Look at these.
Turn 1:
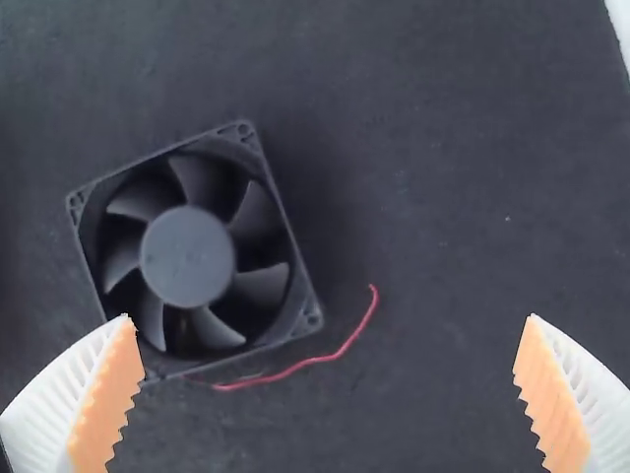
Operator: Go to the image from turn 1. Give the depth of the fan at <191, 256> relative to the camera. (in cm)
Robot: around 22.3 cm
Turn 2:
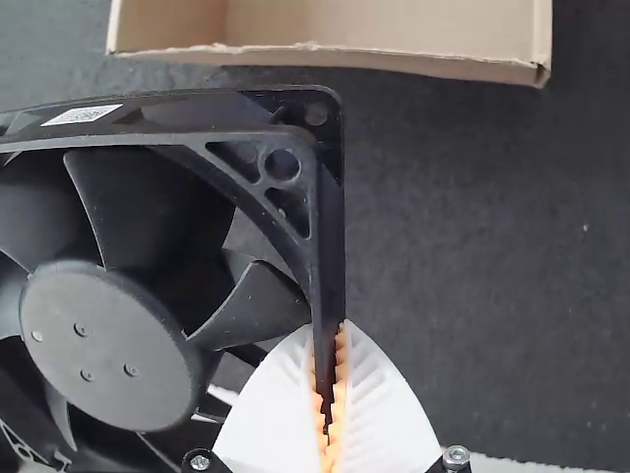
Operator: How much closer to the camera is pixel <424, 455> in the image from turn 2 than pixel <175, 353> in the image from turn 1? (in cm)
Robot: 12.5 cm
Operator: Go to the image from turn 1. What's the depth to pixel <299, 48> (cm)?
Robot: around 24.5 cm
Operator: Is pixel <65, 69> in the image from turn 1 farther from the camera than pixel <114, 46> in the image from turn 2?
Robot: yep
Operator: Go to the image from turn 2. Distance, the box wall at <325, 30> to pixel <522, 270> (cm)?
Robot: around 15.2 cm
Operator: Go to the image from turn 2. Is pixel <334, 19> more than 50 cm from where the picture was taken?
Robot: nope
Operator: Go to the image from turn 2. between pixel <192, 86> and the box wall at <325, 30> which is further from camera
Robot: pixel <192, 86>
